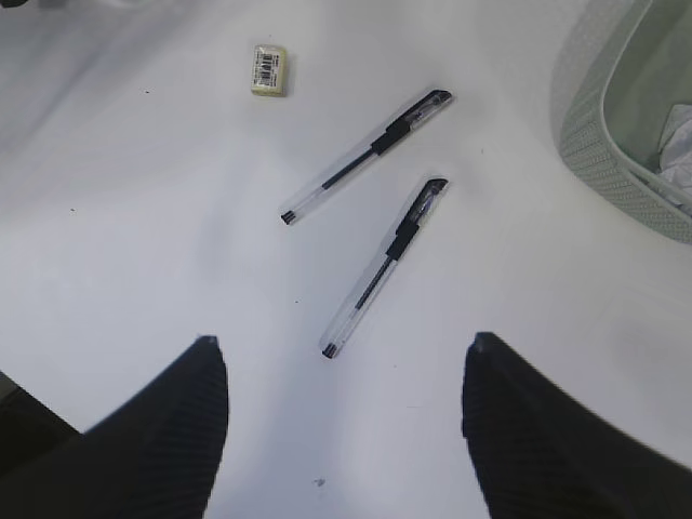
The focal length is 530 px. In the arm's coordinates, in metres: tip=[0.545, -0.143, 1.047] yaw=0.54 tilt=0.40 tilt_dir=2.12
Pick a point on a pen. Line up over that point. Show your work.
Pen: at (351, 313)
Spot straight below the gripper: (337, 263)
Offset right in the picture: about 0.009 m
Offset up in the picture: about -0.035 m
Picture right, in the arm's axes = (cos(yaw), sin(yaw)) = (cos(0.54), sin(0.54)) = (0.858, 0.514)
Picture up, in the arm's axes = (-sin(yaw), cos(yaw)) = (-0.514, 0.858)
Move = offset right * picture right + offset up * picture up = 0.009 * (0.858, 0.514) + (-0.035) * (-0.514, 0.858) = (0.026, -0.025) m
Goal = tip + move = (0.545, -0.143) + (0.026, -0.025) = (0.571, -0.168) m
Length of the move = sqrt(0.026^2 + (-0.025)^2) = 0.036 m
Lined up already (within 0.02 m)? 0.036 >= 0.02, so no
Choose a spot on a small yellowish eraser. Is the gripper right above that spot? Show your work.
Small yellowish eraser: at (270, 64)
Spot straight below the gripper: (337, 263)
Offset right in the picture: about -0.047 m
Offset up in the picture: about 0.142 m
Picture right, in the arm's axes = (cos(yaw), sin(yaw)) = (cos(0.54), sin(0.54)) = (0.858, 0.514)
Picture up, in the arm's axes = (-sin(yaw), cos(yaw)) = (-0.514, 0.858)
Move = offset right * picture right + offset up * picture up = -0.047 * (0.858, 0.514) + 0.142 * (-0.514, 0.858) = (-0.113, 0.098) m
Goal = tip + move = (0.545, -0.143) + (-0.113, 0.098) = (0.432, -0.045) m
Length of the move = sqrt((-0.113)^2 + 0.098^2) = 0.150 m
Lined up (within 0.02 m)? 0.150 >= 0.02, so no
